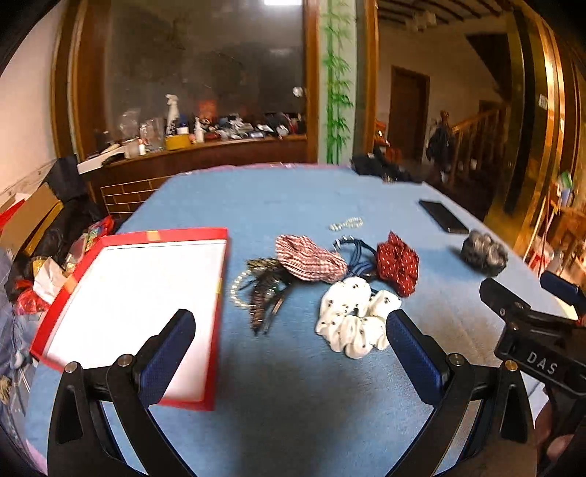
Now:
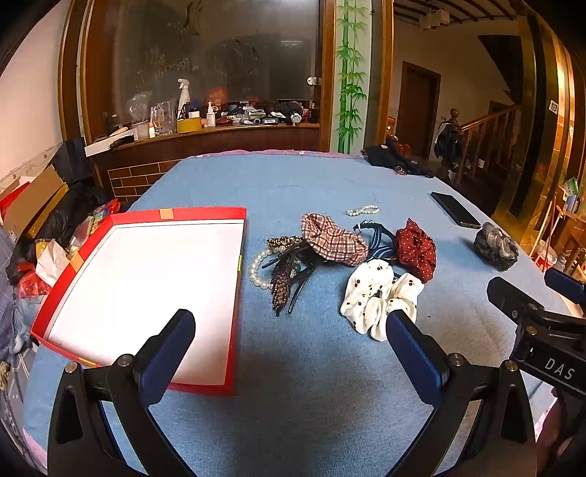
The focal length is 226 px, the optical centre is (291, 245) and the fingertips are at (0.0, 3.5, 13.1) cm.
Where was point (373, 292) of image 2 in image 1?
[349, 310]
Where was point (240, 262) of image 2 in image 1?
[219, 284]
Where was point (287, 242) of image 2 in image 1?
[264, 264]
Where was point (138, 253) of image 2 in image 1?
[126, 276]
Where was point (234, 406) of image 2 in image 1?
[213, 420]
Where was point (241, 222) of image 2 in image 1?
[222, 242]
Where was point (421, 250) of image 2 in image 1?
[402, 264]
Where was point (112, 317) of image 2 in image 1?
[103, 336]
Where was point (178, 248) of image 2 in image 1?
[163, 270]
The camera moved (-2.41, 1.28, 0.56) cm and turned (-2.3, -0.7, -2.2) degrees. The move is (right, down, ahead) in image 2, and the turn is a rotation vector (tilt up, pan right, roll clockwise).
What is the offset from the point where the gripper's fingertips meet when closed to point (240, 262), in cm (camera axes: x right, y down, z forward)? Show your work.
Match in image 1: (219, 284)
Lens distortion: too large to triangulate
Estimated depth ≈ 24.7 cm
Right of the camera = (x - centre x) * depth / focal length = (240 - 291) * 24.7 / 226 = -5.6 cm
Down from the camera = (y - centre y) * depth / focal length = (262 - 245) * 24.7 / 226 = 1.9 cm
Offset = (right, down, depth) - fingertips = (-5.6, 1.9, 24.7) - (0.0, 3.5, 13.1) = (-5.6, -1.6, 11.6) cm
Between the fingers? no
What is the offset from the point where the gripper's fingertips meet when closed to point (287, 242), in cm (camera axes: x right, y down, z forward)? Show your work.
Match in image 1: (264, 264)
Lens distortion: small
With the camera's turn undone = (264, 264) rotated by (2.3, 0.7, 2.2) degrees = (266, 254)
Disparity in x = 266 - 287 = -21 px
Pixels from centre = 266 - 291 = -25 px
Depth = (focal length * move right - pixels from centre * move ahead) / disparity = (226 * (-2.41) - (-25) * 0.56) / (-21) = (-544.66 - (-14)) / (-21) = -530.66 / (-21) = 25.3 cm
Right of the camera = (x - centre x) * depth / focal length = (287 - 291) * 25.3 / 226 = -0.4 cm
Down from the camera = (y - centre y) * depth / focal length = (242 - 245) * 25.3 / 226 = -0.3 cm
Offset = (right, down, depth) - fingertips = (-0.4, -0.3, 25.3) - (0.0, 3.5, 13.1) = (-0.4, -3.8, 12.2) cm
Between the fingers? no
